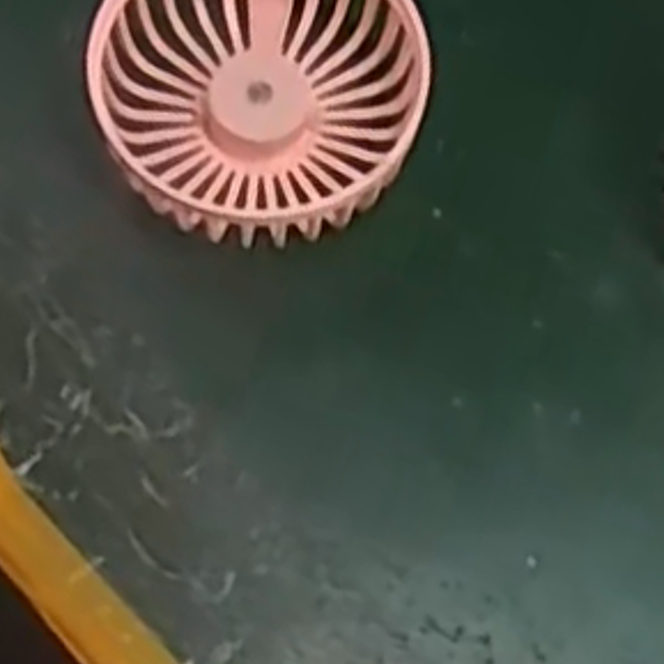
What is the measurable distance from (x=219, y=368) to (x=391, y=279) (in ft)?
0.176

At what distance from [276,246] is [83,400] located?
0.220 feet

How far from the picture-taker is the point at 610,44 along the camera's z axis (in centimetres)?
43.6

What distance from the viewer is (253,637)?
1.203 feet

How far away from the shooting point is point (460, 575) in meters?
0.376

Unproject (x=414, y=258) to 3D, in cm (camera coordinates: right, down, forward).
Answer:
(2.3, -2.0, 40.5)

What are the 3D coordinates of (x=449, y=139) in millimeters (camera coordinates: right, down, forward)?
(33, -55, 419)

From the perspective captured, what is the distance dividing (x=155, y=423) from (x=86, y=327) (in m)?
0.033

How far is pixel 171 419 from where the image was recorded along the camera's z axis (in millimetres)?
387

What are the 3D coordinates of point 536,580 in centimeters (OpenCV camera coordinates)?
(5.3, 6.4, 37.6)

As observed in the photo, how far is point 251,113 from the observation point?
40.5 cm

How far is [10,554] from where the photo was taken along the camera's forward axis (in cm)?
37.5

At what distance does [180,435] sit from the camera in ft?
1.266

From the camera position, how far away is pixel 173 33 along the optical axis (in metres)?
0.413

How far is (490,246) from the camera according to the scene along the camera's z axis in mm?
406

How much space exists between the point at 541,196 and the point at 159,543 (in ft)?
0.474

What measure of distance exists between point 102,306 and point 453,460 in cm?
10.4

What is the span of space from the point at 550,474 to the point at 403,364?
49mm
